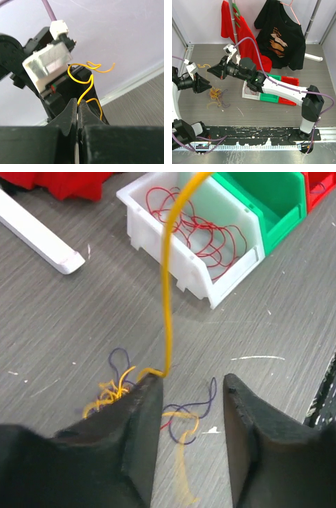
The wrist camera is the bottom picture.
- TCP lateral offset to the white bin at pixel [207, 277] (millimetres): 16 to the right
